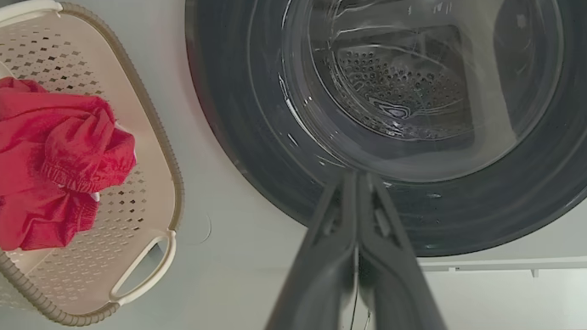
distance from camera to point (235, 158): 18.4 inches.
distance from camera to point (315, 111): 19.3 inches.
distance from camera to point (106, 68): 18.1 inches.
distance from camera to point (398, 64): 18.0 inches.
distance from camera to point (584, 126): 14.3 inches.
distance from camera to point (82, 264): 19.8 inches.
